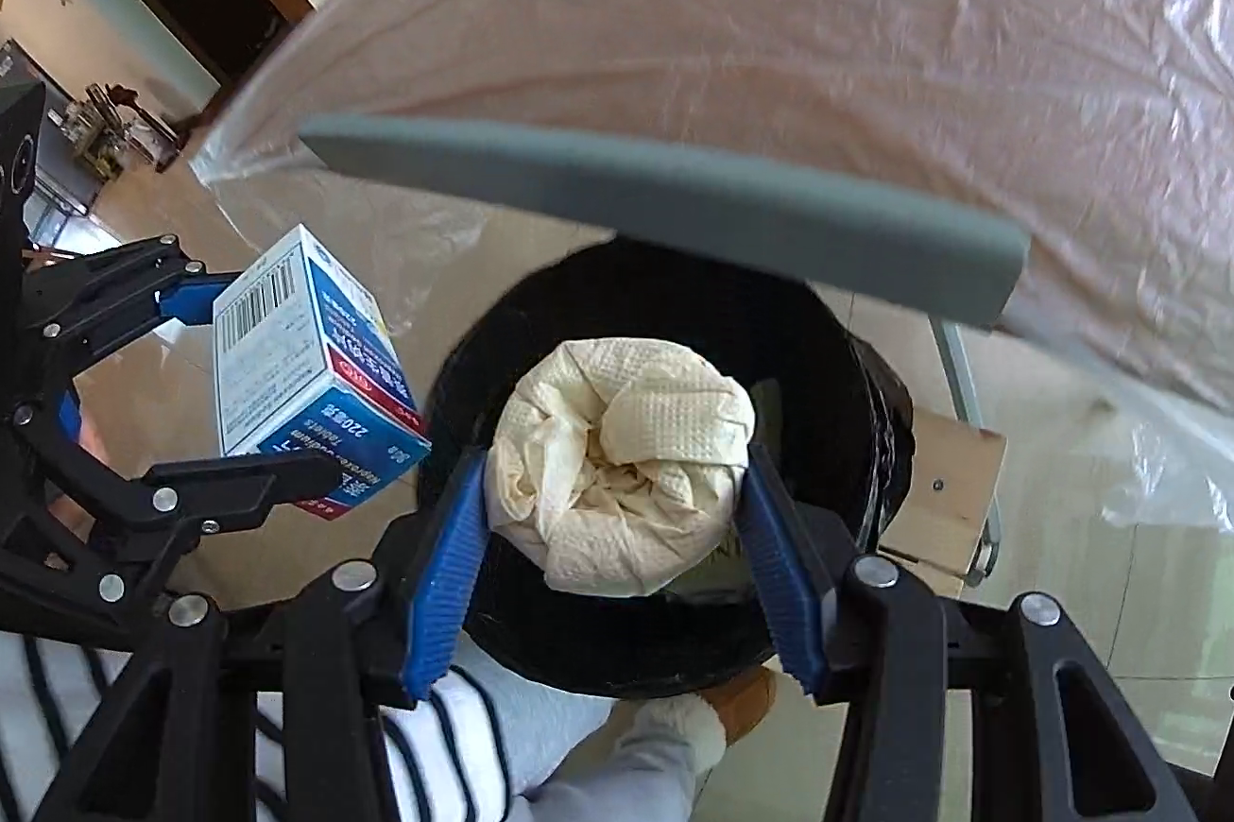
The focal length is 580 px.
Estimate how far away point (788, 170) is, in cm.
13.8
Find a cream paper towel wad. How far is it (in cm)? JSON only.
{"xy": [621, 445], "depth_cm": 11.4}
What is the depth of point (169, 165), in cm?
257.3
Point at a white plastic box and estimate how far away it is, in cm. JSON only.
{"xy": [305, 364], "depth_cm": 13.5}
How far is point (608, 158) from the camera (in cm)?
16.0
